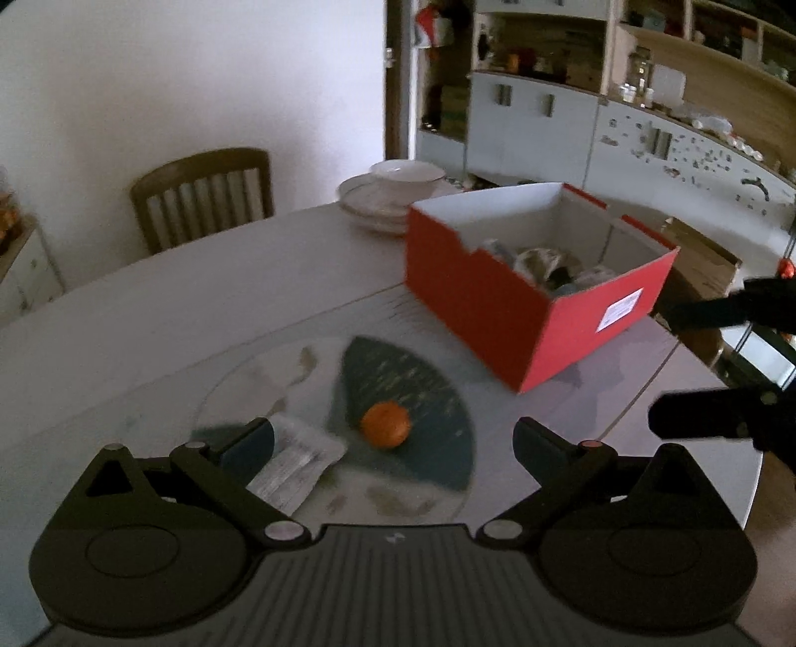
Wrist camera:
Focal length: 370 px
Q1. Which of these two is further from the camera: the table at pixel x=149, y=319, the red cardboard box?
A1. table

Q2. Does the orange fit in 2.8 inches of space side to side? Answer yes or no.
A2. Yes.

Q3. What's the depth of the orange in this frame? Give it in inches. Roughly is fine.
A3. 11

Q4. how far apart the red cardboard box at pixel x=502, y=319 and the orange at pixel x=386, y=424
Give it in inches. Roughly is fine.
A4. 5

